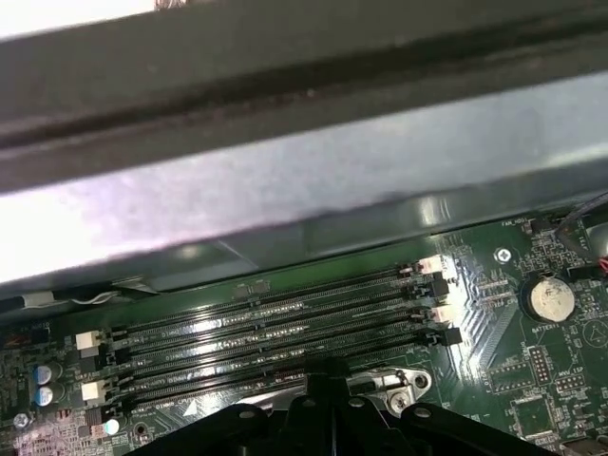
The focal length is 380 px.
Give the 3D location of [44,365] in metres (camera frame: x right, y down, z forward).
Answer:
(-0.115, 0.059, 0.165)

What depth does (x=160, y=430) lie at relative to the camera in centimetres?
16.7

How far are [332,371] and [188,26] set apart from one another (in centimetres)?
14.3

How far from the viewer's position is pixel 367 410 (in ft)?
0.343

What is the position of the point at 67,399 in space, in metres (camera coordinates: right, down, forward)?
(-0.108, 0.076, 0.169)

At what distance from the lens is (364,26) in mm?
29

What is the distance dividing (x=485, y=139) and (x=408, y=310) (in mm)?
153

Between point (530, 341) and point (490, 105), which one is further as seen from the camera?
point (530, 341)

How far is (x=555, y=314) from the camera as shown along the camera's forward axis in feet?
0.554

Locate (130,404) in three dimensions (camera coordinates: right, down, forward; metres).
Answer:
(-0.077, 0.076, 0.166)

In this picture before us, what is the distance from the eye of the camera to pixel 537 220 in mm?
182

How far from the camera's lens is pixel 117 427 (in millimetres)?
160

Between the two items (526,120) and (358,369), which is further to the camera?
(358,369)

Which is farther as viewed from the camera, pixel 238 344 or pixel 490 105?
pixel 238 344

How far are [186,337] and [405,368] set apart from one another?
0.101m

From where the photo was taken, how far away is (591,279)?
0.582 ft

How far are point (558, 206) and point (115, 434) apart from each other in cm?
23.1

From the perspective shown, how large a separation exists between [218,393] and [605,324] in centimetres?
18.3

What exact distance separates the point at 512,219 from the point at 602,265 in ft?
0.133

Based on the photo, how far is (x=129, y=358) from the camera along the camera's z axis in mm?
168

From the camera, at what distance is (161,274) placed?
0.529 feet
